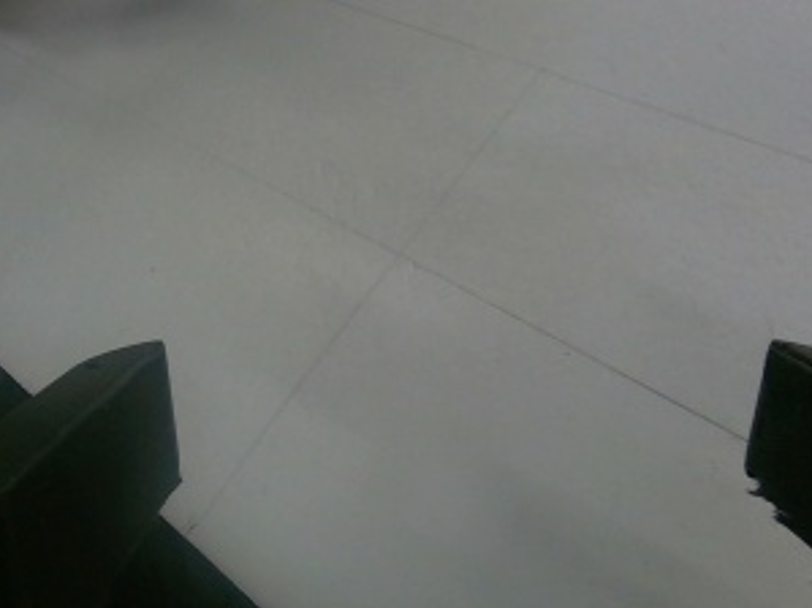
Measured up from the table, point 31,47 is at 0.000 m.
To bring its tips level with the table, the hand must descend 0.062 m.
